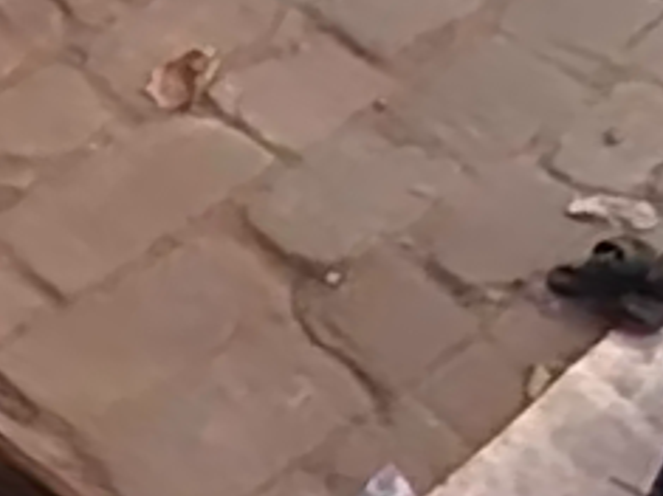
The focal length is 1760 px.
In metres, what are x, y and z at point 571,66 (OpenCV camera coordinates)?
(0.210, -0.160, 1.595)

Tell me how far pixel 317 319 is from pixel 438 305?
9.6cm

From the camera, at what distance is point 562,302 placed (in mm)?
1407

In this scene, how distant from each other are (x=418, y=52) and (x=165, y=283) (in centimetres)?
35.5

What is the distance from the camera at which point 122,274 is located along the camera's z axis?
1.42m

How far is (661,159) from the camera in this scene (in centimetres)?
152.5

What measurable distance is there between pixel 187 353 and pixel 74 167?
0.739 ft

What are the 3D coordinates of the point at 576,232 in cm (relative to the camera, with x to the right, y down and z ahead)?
(19.8, -1.2, 146.4)

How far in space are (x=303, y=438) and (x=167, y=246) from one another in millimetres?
215

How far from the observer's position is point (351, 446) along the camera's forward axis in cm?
130.5

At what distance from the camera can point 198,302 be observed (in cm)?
139.9

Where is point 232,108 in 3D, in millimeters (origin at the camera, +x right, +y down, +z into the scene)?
(-87, -122, 1541)

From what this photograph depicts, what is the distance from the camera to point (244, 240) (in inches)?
57.00

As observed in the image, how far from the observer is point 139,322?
1389 millimetres

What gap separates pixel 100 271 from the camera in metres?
1.43

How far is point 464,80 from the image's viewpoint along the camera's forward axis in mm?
1579

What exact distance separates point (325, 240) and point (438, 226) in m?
0.09

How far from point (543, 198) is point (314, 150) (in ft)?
0.65
